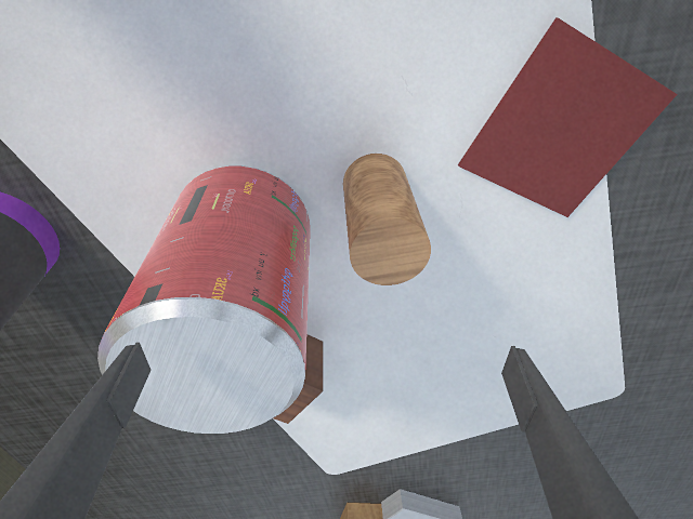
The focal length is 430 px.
Comparing how far the cylinder at column 383, row 222 and the block at column 417, row 507 are from the camera, the farther is the block.
The estimated depth of the tile at column 564, row 120 from the camera is 0.217 m.
For the can at column 221, row 305 versus point column 682, row 517, closer to the camera is the can at column 221, row 305.
Seen from the camera, point column 267, row 500 lies at a depth of 0.447 m.
The estimated depth of point column 666, row 255 from the camera is 0.279 m.
